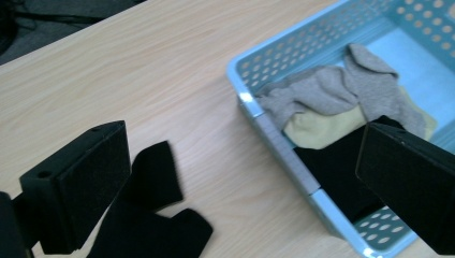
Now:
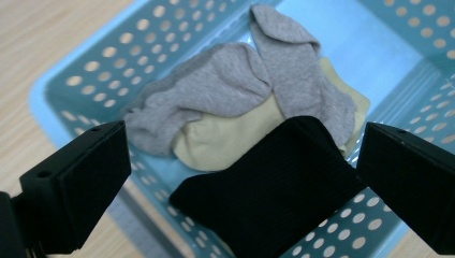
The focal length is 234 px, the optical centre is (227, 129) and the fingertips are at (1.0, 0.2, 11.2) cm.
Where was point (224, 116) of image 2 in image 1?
[322, 113]
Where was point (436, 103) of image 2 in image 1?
out of view
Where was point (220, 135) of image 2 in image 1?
[317, 126]
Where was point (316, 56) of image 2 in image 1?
[395, 83]
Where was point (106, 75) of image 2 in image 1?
[257, 68]
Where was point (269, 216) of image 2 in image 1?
[357, 183]
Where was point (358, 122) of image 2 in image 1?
[427, 134]
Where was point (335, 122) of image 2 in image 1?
[411, 127]
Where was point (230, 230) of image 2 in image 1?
[328, 186]
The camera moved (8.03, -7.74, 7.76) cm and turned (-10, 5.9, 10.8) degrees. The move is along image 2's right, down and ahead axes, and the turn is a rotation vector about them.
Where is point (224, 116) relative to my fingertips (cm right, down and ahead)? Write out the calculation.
Same point in image 1: (322, 113)
Lens distortion: small
Corrected for the turn = (322, 113) rotated by (10, -5.9, -10.8) degrees = (289, 57)
Parallax in x = 289 - 224 = 65 px
Pixels from centre = 289 - 227 = 62 px
Depth = (focal length · move right - pixels from centre · move ahead) / parallax = (234 · 8.03 - 62 · 7.76) / 65 = (1879.02 - 481.12) / 65 = 1397.9 / 65 = 21.5 cm
Right of the camera = (x - centre x) · depth / focal length = (224 - 227) · 21.5 / 234 = -0.3 cm
Down from the camera = (y - centre y) · depth / focal length = (116 - 129) · 21.5 / 234 = -1.2 cm
Offset = (right, down, depth) - fingertips = (-0.3, -1.2, 21.5) - (1.0, 0.2, 11.2) = (-1.3, -1.4, 10.3) cm
Is that point where the fingertips would close? no
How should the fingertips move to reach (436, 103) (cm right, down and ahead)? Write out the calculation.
Same point in image 1: out of view, so can't triangulate
Depth by eye ≈ 19.8 cm
Right of the camera ≈ 17.9 cm
Down from the camera ≈ -2.2 cm
Offset = (right, down, depth) - fingertips = (17.9, -2.2, 19.8) - (1.0, 0.2, 11.2) = (16.9, -2.4, 8.6) cm
Is that point where the fingertips would close? no
